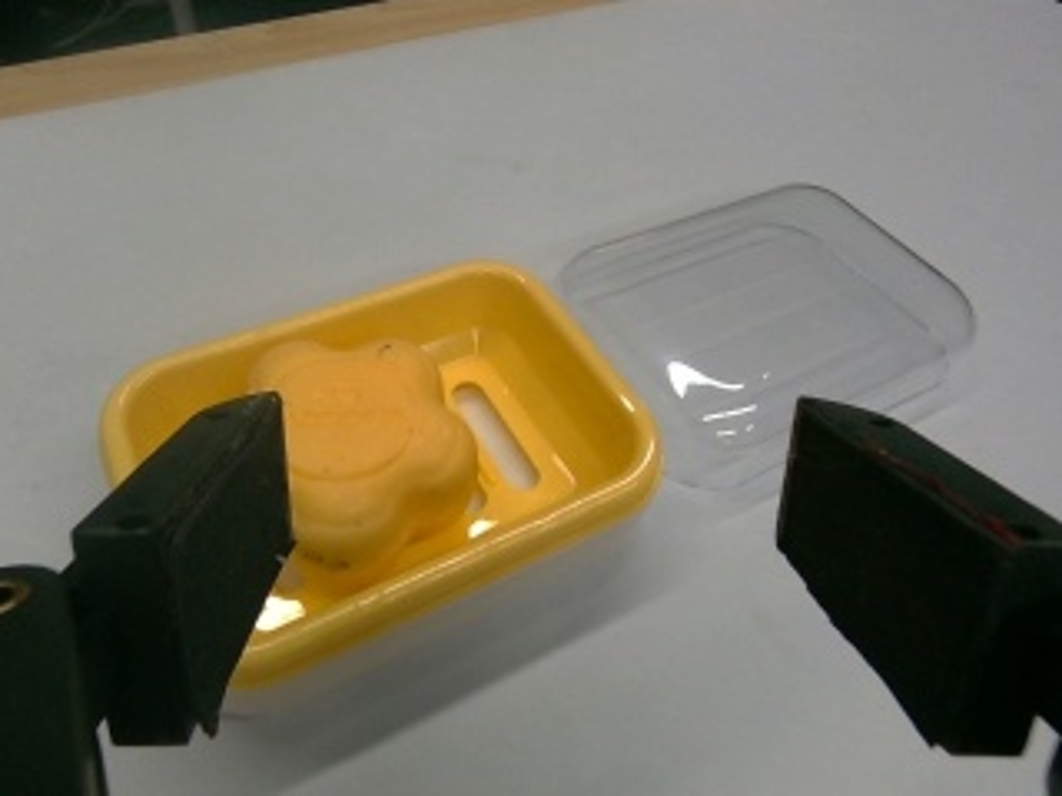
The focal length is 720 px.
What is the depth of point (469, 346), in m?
0.231
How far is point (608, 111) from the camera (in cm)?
35.0
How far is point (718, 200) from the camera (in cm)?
30.9
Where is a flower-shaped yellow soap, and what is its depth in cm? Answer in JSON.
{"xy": [383, 459], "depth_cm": 16.5}
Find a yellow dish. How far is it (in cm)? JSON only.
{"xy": [555, 412], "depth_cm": 21.4}
